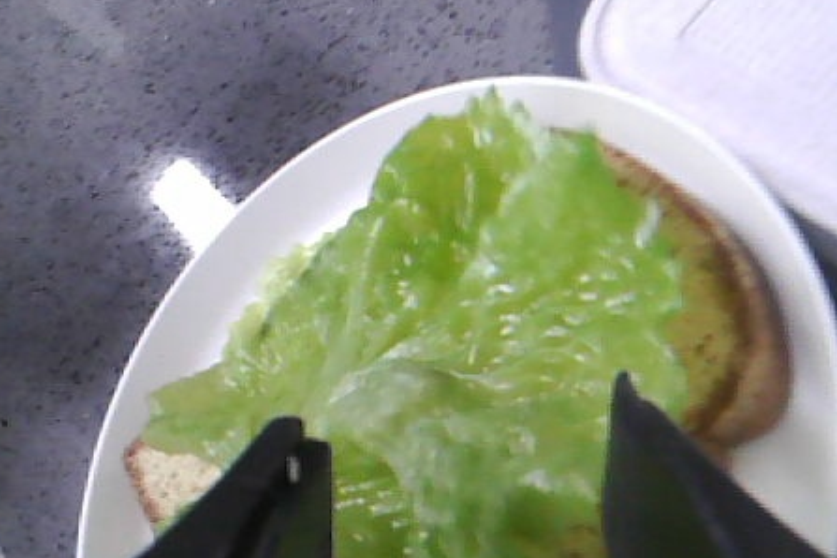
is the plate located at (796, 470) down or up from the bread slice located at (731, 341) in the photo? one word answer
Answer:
down
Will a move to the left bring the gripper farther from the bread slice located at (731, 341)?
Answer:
yes
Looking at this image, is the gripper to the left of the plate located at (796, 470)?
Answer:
yes
